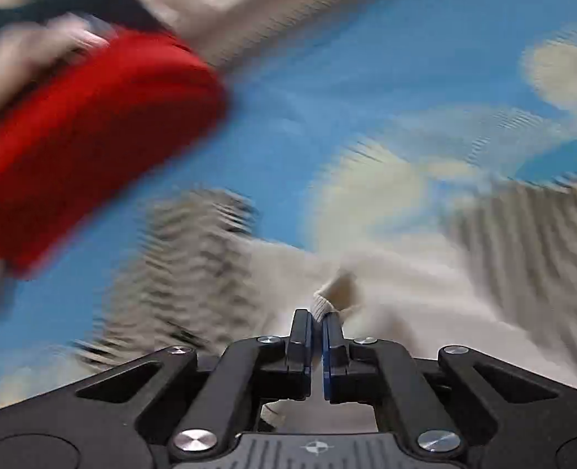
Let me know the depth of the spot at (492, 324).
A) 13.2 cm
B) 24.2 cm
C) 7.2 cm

B) 24.2 cm

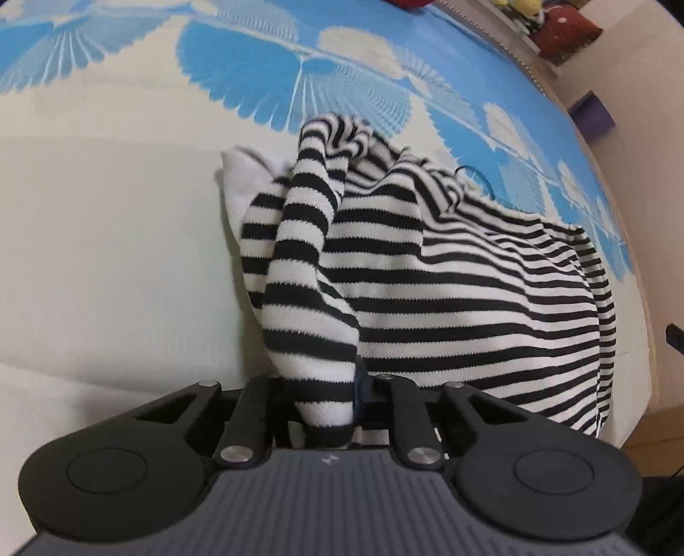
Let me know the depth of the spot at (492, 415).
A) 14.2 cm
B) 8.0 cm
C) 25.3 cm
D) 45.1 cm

B) 8.0 cm

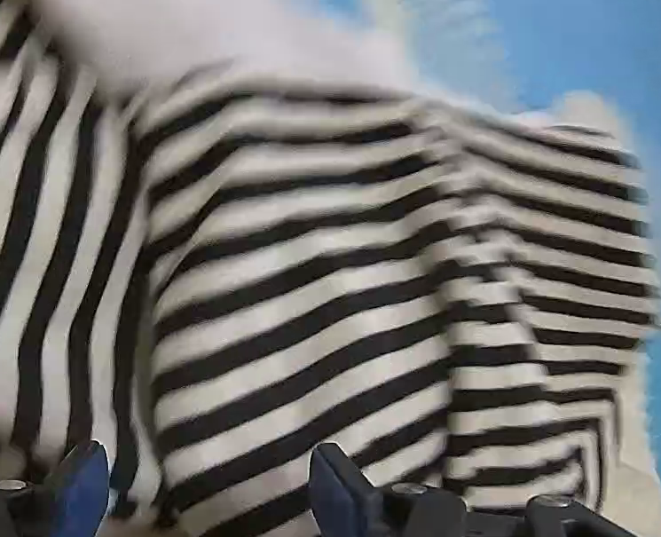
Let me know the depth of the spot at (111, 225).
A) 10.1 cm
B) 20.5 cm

B) 20.5 cm

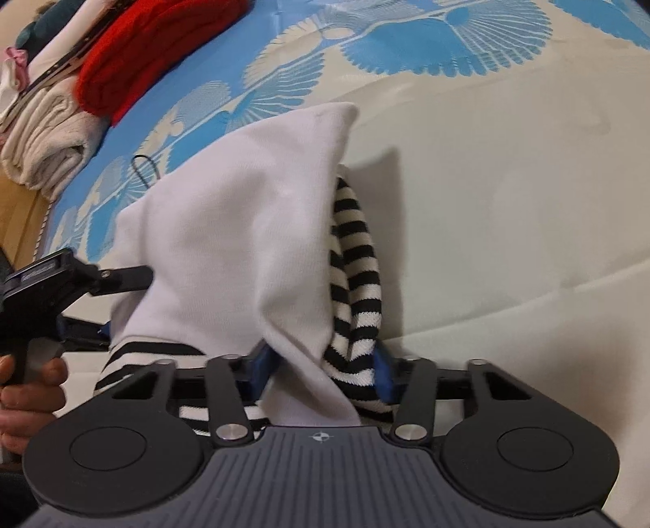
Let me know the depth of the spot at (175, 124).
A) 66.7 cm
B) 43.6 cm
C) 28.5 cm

B) 43.6 cm

